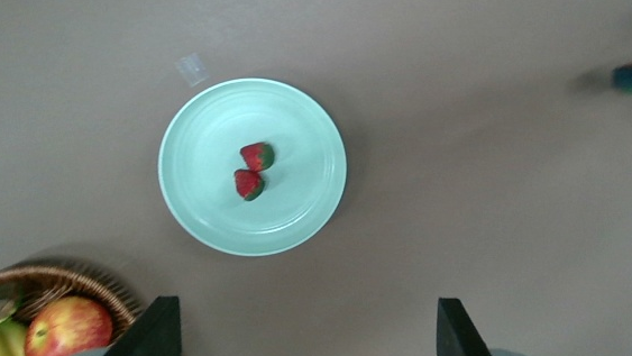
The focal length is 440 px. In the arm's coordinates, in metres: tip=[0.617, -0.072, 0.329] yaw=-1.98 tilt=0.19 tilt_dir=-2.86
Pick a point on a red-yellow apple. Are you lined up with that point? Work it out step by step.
Red-yellow apple: pixel (69, 335)
Where the gripper would land: (291, 129)
Error right in the image ≈ -0.230 m
Error up in the image ≈ -0.185 m
Image right, in the arm's axes = (cos(yaw), sin(yaw)) = (cos(-1.98), sin(-1.98)) = (-0.398, -0.917)
Image up, in the arm's axes = (-sin(yaw), cos(yaw)) = (0.917, -0.398)
Move = error right · image right + error up · image up = -0.230 · (-0.398, -0.917) + (-0.185) · (0.917, -0.398) = (-0.078, 0.285) m
Target = tip + move = (0.617, -0.072) + (-0.078, 0.285) = (0.539, 0.213) m
Length of the move = √((-0.078)² + 0.285²) = 0.295 m
Lined up (within 0.02 m)? 0.295 ≥ 0.02, so no
